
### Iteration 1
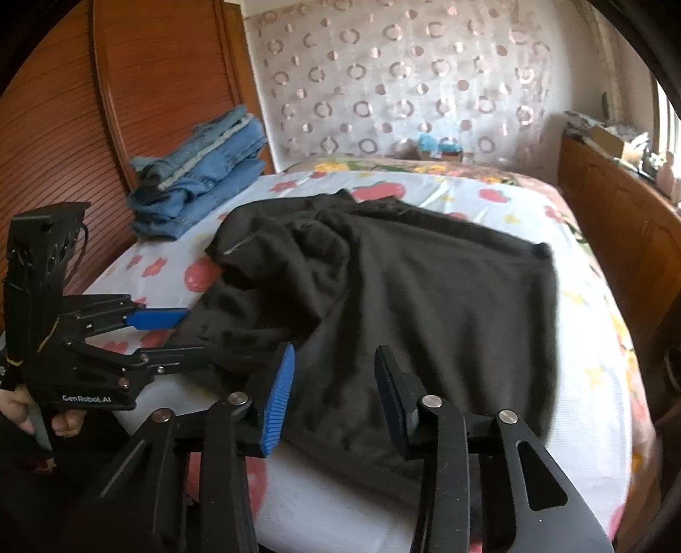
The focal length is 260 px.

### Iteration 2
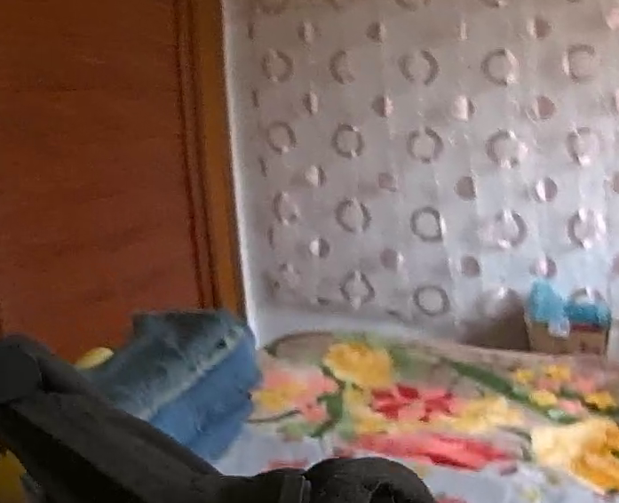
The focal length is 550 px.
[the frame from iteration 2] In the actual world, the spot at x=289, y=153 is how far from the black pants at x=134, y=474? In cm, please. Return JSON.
{"estimate_cm": 232.3}
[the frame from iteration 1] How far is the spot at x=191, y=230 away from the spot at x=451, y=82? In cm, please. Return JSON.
{"estimate_cm": 195.6}
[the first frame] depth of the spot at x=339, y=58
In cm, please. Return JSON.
{"estimate_cm": 144.3}
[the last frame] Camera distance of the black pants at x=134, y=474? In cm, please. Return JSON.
{"estimate_cm": 13.8}
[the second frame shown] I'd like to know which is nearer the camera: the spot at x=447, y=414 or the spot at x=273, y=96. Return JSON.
{"estimate": "spot at x=447, y=414"}
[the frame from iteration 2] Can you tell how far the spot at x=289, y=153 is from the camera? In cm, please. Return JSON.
{"estimate_cm": 240.7}
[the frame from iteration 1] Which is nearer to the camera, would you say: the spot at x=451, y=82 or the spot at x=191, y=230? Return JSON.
{"estimate": "spot at x=191, y=230"}
